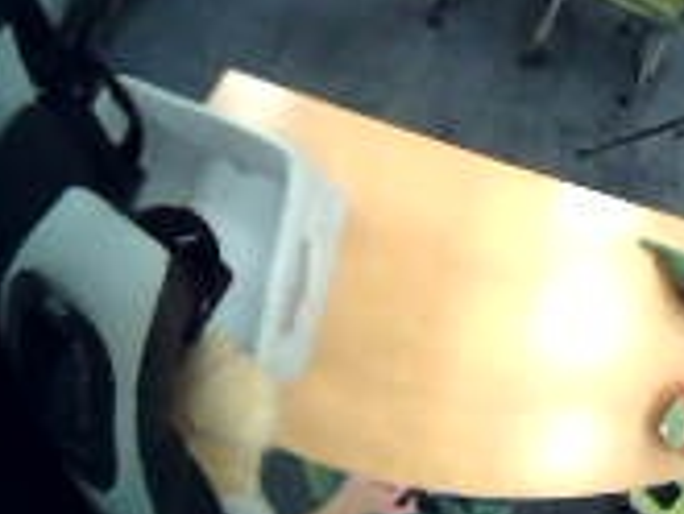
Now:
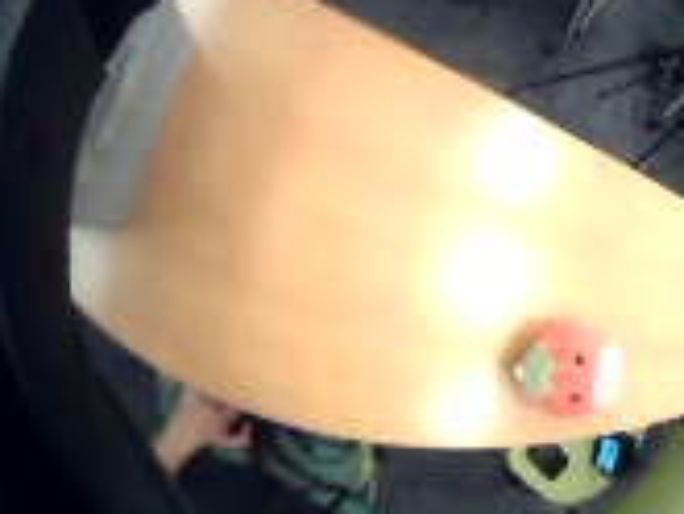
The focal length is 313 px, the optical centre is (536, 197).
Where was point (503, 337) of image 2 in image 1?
[646, 404]
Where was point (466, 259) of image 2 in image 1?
[613, 349]
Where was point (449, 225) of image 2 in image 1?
[597, 324]
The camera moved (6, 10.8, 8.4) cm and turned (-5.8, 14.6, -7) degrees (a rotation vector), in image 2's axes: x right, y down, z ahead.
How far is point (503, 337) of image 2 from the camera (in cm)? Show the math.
Same point in image 1: (646, 404)
Lens distortion: too large to triangulate
Depth ≈ 37.4 cm
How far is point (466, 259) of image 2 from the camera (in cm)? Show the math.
Same point in image 1: (613, 349)
Lens distortion: too large to triangulate
Depth ≈ 37.1 cm
